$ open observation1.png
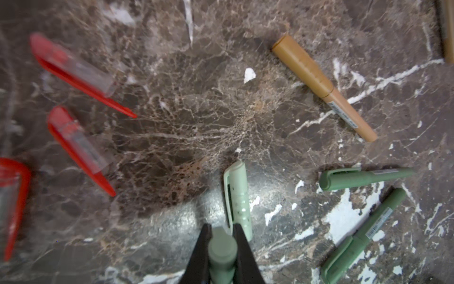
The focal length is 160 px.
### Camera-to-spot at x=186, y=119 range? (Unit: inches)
around 4.2 inches

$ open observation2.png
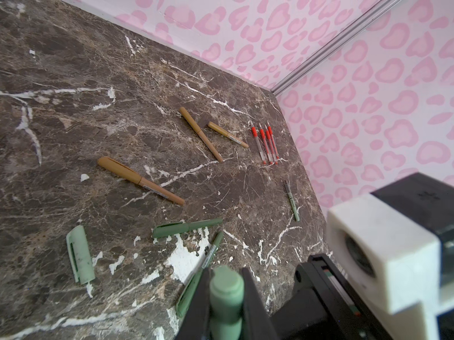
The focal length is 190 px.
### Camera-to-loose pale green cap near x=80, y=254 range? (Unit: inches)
around 8.1 inches

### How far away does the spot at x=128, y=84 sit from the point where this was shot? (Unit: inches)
around 13.4 inches

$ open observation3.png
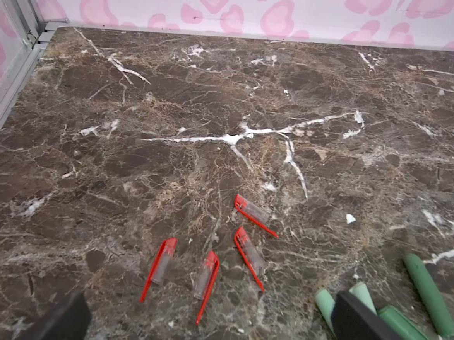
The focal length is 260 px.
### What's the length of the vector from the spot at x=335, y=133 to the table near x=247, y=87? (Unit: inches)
around 4.9 inches

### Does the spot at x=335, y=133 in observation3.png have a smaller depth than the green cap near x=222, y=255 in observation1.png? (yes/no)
no

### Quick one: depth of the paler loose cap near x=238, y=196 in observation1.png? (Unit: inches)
around 4.5 inches

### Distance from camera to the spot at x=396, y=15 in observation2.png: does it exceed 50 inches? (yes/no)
no

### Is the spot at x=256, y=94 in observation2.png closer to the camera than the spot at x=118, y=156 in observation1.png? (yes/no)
no

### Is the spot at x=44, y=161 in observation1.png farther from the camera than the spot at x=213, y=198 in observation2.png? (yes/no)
no

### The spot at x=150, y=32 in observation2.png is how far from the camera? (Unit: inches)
around 17.4 inches

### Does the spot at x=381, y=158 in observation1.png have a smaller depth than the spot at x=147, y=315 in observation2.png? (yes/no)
yes

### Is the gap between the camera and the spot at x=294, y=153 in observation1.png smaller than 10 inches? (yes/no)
yes

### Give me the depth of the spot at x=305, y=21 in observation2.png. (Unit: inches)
around 23.1 inches

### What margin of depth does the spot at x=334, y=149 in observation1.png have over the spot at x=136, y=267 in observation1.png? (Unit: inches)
around 1.6 inches

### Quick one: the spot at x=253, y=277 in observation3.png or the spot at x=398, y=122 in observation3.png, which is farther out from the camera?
the spot at x=398, y=122 in observation3.png

